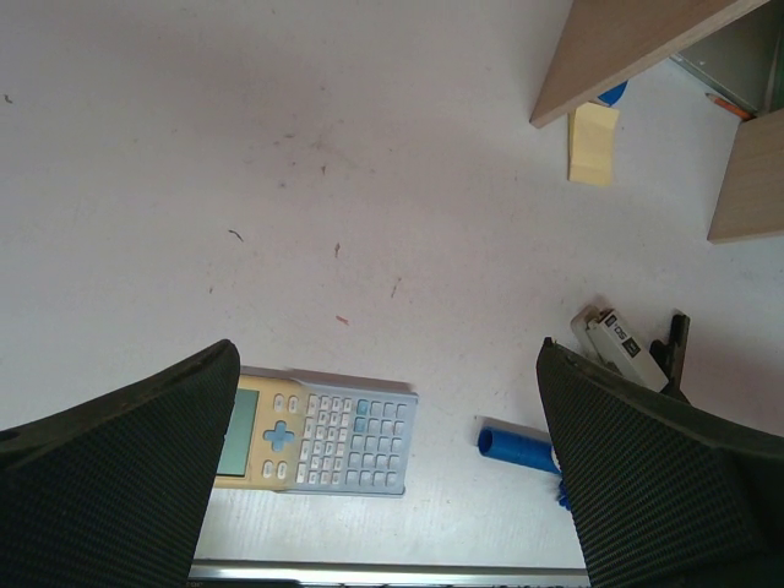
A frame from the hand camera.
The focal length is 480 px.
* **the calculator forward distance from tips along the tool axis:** 6.1 centimeters
